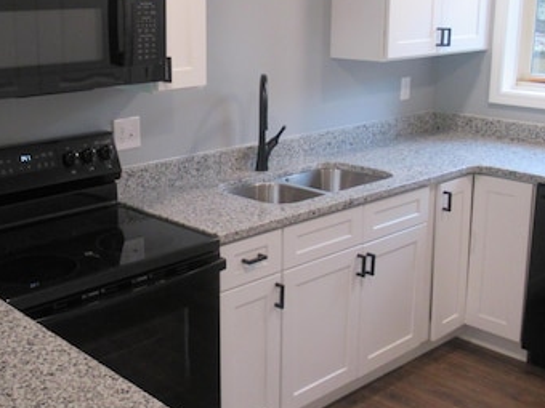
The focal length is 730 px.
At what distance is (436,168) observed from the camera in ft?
10.6

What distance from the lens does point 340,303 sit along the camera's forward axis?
285cm

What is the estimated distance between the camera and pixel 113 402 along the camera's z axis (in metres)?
1.31

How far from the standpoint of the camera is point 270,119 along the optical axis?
320cm

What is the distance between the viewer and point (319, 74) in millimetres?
3386

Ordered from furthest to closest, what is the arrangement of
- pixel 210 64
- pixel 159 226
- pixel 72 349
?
pixel 210 64 > pixel 159 226 > pixel 72 349

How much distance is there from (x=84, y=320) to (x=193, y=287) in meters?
0.39

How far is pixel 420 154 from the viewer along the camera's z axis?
3.50 metres

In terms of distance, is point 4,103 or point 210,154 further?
point 210,154

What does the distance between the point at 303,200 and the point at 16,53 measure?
1.31 metres

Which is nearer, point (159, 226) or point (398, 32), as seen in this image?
point (159, 226)

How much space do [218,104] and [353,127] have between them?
0.88 meters

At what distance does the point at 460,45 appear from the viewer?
3.61 metres

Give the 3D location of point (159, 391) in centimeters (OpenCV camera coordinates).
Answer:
(-33, 55, 217)

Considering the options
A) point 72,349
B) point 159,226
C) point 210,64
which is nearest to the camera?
point 72,349

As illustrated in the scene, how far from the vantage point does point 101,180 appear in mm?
2545

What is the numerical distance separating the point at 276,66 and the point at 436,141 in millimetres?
1059

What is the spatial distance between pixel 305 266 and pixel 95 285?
36.1 inches

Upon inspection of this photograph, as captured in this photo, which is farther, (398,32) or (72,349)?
(398,32)

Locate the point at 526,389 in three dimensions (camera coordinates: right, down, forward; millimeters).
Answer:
(1044, 766, 3226)

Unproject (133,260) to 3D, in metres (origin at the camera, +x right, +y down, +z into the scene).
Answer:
(-0.39, 0.16, 2.05)

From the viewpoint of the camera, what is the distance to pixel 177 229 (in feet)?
7.63

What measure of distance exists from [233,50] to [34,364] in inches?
72.4
